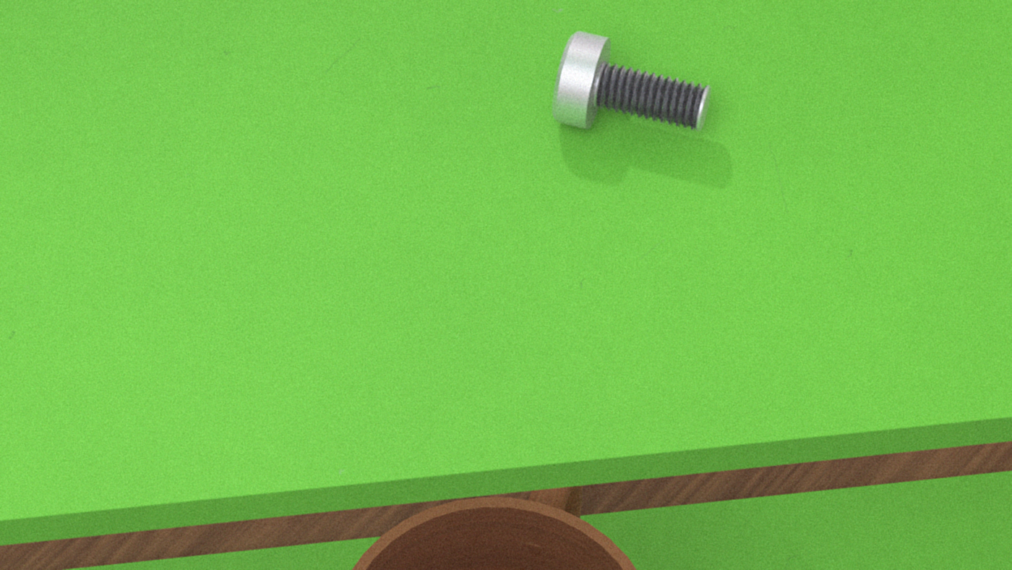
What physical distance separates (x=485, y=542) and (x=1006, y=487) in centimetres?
18.9

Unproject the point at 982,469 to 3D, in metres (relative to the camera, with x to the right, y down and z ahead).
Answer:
(0.143, 0.055, 0.912)

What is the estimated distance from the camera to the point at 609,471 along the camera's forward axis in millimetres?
579

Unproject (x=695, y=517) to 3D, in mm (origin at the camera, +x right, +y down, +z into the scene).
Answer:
(55, 68, 890)

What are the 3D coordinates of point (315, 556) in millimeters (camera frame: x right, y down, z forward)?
(-55, 78, 880)

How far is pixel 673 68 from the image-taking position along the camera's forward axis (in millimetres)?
633

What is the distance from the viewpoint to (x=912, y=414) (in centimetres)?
58.2

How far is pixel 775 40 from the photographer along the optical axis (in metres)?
0.638

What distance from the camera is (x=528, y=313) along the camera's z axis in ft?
1.952

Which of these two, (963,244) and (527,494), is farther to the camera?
(527,494)

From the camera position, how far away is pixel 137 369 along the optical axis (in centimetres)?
58.6

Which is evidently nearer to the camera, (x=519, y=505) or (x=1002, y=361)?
(x=1002, y=361)

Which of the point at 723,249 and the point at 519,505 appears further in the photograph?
the point at 519,505

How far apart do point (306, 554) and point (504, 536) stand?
4.43 inches

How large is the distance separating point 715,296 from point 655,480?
315 millimetres

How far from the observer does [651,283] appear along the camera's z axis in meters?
0.600

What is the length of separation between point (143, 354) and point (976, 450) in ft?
1.287

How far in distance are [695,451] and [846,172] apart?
0.246ft

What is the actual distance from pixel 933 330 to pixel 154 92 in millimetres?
166

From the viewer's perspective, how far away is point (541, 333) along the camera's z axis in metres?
0.592

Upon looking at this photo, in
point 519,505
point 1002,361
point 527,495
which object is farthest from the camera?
point 527,495

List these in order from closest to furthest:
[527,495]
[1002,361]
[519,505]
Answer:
[1002,361]
[519,505]
[527,495]

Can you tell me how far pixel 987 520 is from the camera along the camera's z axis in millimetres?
891
